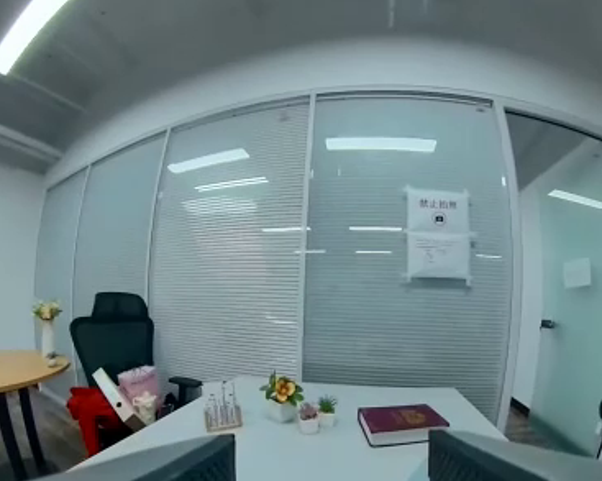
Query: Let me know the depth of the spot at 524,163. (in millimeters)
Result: 1539 mm
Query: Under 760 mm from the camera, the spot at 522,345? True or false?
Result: false
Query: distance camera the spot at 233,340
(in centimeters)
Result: 128.1 cm
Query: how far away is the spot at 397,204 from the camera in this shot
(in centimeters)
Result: 122.7 cm
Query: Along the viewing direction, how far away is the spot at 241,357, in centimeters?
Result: 124.4 cm
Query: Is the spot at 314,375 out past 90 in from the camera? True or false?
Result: false
